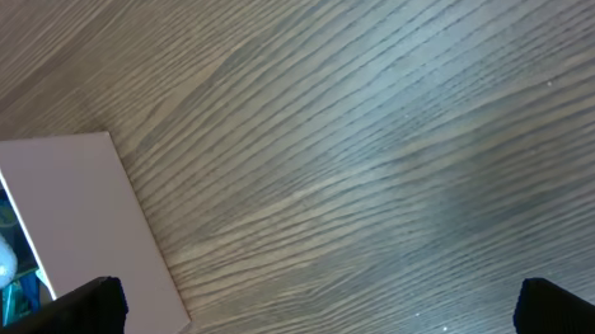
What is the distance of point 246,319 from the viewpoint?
1.149 ft

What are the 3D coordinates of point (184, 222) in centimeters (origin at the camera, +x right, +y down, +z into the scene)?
(-9.5, 4.7, 35.7)

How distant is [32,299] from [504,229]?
0.41 meters

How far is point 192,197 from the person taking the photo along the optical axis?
1.151 ft

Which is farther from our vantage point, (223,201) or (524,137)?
(223,201)

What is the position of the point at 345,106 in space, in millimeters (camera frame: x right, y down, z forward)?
(34, -44, 294)

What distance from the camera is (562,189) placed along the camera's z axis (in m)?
0.25

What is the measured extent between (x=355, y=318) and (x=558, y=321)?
0.25 meters

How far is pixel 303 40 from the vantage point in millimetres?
297

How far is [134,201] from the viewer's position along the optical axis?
1.198ft

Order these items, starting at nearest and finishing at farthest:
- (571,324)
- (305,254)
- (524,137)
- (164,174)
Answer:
(571,324) → (524,137) → (305,254) → (164,174)

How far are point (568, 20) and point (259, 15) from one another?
20.5 cm

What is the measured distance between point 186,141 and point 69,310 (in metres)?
0.27

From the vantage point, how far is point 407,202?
0.29 metres

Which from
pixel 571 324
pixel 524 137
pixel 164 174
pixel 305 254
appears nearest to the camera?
pixel 571 324

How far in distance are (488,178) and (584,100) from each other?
7.3cm

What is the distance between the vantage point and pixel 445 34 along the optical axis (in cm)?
26.3

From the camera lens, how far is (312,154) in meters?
0.31

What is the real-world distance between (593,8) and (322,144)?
189mm

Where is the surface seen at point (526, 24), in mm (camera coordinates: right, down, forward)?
(143, -88, 246)

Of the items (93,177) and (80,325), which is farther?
(93,177)

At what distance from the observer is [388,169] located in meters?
0.29
